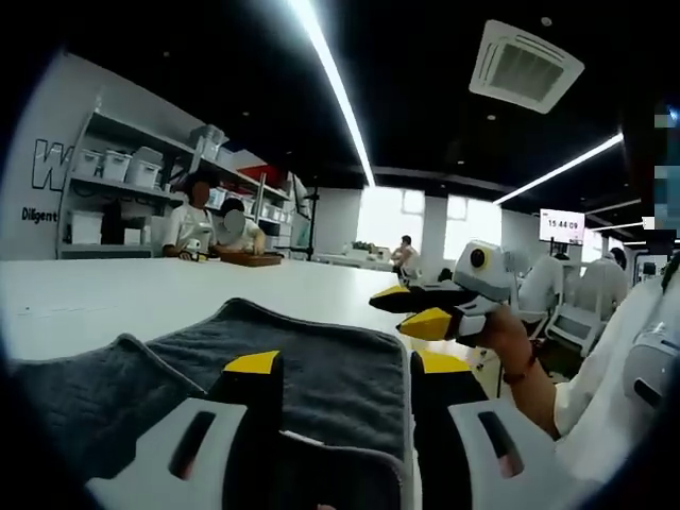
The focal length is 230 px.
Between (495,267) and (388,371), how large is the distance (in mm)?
195

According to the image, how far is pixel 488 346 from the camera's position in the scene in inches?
9.29

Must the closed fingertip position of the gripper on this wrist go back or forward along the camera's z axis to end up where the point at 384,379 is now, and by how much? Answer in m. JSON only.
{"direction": "forward", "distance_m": 0.129}

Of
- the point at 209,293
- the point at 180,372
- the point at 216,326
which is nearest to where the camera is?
the point at 180,372

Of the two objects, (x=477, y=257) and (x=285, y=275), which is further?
(x=285, y=275)

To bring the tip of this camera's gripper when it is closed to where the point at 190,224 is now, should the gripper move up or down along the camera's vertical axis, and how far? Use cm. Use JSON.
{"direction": "up", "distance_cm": 27.0}

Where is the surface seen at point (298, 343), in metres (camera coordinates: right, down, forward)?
(-0.074, 0.140, 0.332)

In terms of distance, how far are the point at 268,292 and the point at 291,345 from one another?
1.148ft

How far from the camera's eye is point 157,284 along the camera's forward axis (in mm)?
471

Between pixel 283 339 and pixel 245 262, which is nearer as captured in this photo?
pixel 283 339

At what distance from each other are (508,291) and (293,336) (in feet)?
1.090

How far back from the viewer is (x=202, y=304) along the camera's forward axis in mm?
420

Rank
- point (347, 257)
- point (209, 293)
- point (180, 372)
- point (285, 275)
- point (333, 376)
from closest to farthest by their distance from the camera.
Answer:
point (180, 372), point (333, 376), point (209, 293), point (285, 275), point (347, 257)

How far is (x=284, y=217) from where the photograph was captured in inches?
176.20

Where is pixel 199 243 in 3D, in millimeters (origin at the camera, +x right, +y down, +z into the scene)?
(-830, -65, 1091)

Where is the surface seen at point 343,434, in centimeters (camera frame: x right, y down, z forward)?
(-0.1, 15.6, 15.0)

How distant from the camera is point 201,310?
0.384m

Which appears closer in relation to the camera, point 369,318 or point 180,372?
point 180,372

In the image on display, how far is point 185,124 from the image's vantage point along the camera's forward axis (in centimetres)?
212.9

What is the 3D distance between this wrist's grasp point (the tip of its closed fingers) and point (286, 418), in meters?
0.117

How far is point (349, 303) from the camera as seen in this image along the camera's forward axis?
2.145ft

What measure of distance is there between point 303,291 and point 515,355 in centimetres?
63.6

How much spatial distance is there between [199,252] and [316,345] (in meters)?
1.081

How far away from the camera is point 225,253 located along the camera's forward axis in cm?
122.4

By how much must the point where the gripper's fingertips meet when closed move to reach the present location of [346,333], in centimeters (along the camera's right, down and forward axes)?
(0.7, 8.3, 24.4)

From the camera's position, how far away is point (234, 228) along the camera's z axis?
164.9 cm

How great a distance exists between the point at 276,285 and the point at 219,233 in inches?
49.26
